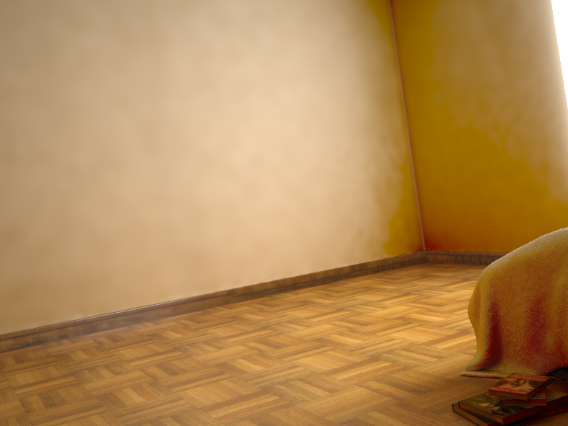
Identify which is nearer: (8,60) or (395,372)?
(395,372)

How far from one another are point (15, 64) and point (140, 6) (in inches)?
38.0

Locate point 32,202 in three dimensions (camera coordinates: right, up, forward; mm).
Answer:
(-1601, 72, 4088)

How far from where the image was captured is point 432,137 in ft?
17.4

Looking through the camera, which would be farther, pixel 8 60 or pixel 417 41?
pixel 417 41

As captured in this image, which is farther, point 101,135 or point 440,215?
point 440,215

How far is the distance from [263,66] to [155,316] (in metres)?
2.02

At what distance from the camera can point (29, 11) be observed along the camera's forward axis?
4.09 m

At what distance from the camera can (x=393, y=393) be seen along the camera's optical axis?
7.53 feet

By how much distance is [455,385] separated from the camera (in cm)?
230

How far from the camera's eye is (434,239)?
5.47 metres

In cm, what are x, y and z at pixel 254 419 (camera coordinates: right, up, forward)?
(-10, -68, 223)

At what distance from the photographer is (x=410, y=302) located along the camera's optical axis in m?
3.89

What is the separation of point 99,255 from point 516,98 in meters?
3.10

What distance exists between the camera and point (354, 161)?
5287mm

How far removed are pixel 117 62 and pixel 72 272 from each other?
144 cm

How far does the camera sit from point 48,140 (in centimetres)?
414

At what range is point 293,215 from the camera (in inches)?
197

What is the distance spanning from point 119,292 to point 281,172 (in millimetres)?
1491

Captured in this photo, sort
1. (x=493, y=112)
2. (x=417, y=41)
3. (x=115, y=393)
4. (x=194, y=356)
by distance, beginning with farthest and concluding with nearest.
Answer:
(x=417, y=41)
(x=493, y=112)
(x=194, y=356)
(x=115, y=393)

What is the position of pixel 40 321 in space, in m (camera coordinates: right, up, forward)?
(-1.52, -0.67, 4.11)

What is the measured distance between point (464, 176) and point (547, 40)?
4.20ft

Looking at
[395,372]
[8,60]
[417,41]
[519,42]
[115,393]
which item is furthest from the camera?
[417,41]
